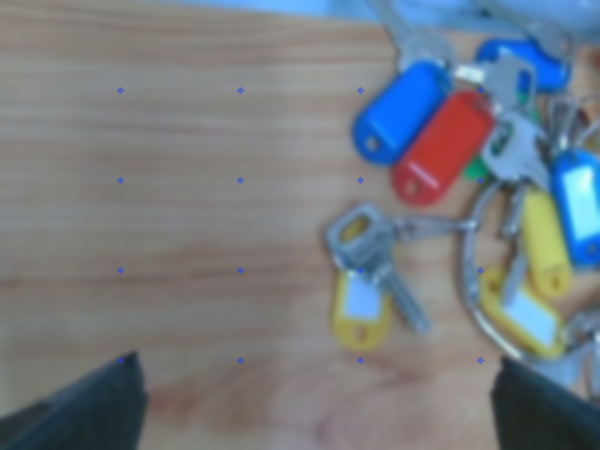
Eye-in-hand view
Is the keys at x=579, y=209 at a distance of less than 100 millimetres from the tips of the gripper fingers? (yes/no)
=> no
